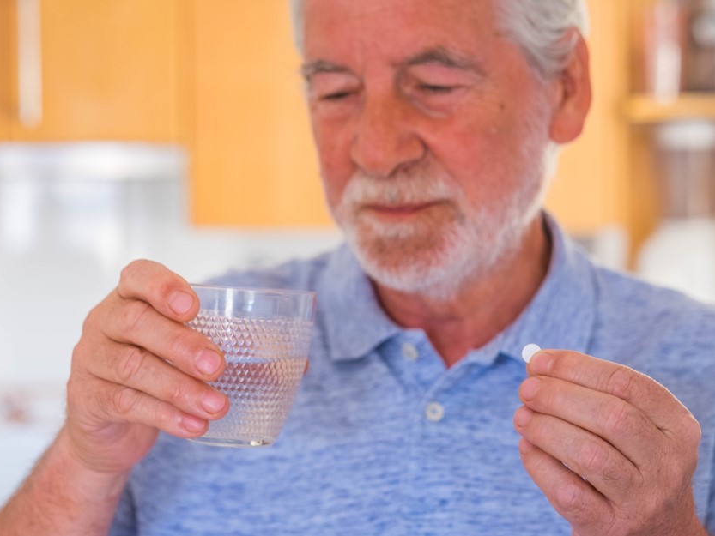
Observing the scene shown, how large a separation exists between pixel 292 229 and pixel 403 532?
1.38 meters

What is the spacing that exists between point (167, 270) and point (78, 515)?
35cm

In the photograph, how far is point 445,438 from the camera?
1.10 meters

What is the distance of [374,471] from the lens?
1.11 metres

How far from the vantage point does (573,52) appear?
1.26 meters

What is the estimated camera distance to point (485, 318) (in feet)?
4.06

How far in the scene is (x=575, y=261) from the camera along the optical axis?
1.26 meters

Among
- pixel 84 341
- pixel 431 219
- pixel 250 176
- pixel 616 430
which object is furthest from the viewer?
pixel 250 176

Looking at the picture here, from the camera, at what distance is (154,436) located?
41.8 inches

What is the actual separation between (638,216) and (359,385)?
1.49m

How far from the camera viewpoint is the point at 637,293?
4.08 ft

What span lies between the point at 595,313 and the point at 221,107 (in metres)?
1.36

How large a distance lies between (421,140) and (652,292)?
37 centimetres

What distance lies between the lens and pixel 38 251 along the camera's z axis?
2.70 meters

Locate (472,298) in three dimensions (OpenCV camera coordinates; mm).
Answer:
(143, 37, 1224)

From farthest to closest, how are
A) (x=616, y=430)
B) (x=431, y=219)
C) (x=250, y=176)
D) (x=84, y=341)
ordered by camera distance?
1. (x=250, y=176)
2. (x=431, y=219)
3. (x=84, y=341)
4. (x=616, y=430)

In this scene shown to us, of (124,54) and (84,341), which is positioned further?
(124,54)

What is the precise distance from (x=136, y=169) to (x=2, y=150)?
35 centimetres

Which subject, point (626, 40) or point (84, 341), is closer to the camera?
point (84, 341)

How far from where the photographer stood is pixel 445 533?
106cm

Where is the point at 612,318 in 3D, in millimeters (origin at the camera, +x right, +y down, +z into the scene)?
(312, 62, 1205)

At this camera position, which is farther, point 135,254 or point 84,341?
point 135,254

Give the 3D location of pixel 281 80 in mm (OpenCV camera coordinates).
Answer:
(-181, -445, 2334)
